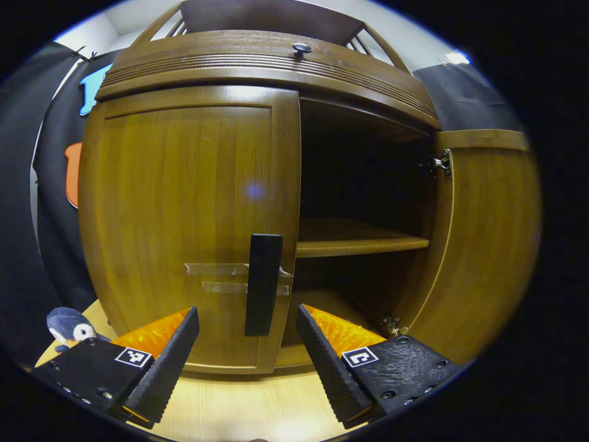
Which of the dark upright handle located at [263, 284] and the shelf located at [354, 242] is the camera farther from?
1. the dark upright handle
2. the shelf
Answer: 2
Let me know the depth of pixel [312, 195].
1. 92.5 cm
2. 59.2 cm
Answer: 2
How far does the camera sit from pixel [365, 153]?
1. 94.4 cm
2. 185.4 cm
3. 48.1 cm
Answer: 3
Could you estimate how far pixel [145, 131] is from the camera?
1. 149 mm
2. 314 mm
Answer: 1
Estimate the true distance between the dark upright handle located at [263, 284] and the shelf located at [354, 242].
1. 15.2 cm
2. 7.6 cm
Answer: 1
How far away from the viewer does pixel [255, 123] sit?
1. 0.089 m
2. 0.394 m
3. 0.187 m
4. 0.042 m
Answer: 3
